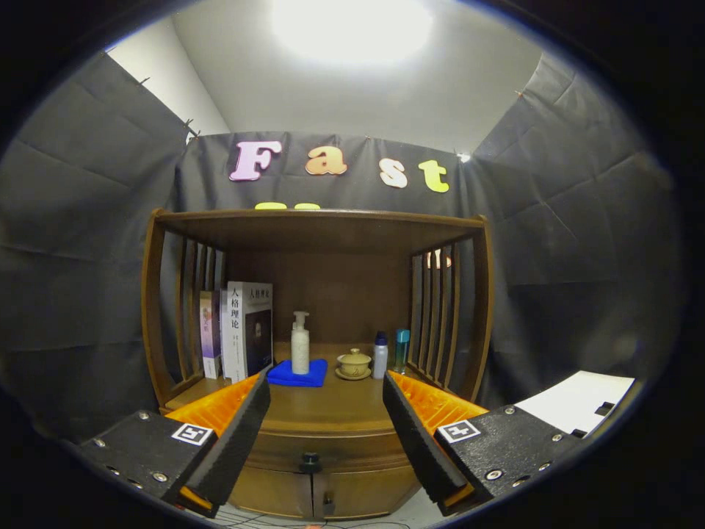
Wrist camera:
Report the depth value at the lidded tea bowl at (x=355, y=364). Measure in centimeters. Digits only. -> 50.7
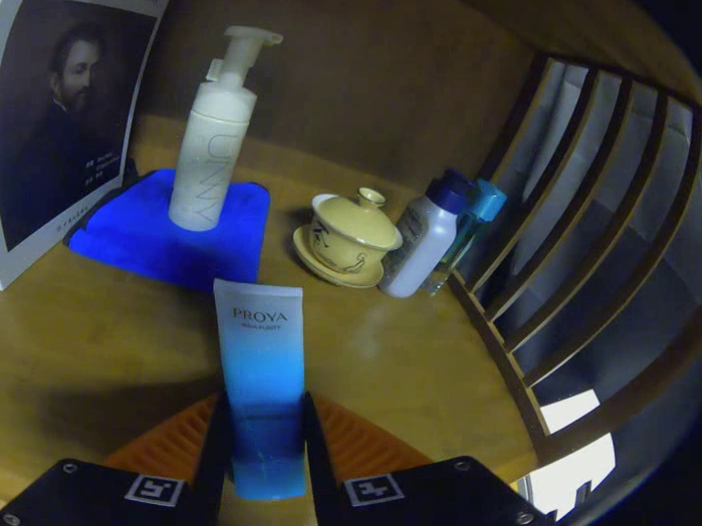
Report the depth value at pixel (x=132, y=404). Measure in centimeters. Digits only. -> 11.8
